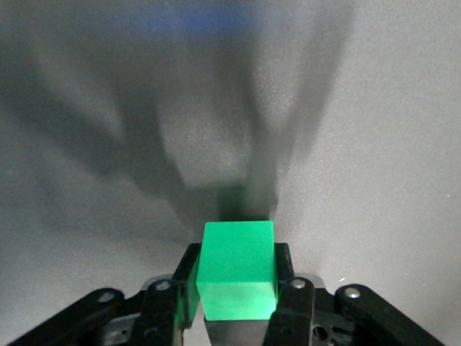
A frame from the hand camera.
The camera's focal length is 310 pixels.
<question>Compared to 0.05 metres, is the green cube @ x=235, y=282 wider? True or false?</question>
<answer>False</answer>
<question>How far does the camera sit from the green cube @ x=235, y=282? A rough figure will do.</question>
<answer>Roughly 13 centimetres</answer>
